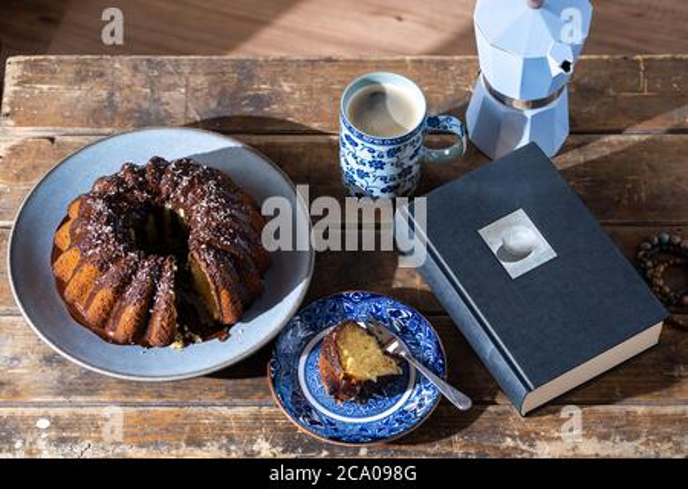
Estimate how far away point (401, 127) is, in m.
1.37
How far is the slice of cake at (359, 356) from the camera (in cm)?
127.9
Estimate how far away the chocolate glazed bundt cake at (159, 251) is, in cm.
128.8
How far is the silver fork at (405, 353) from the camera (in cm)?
128.9
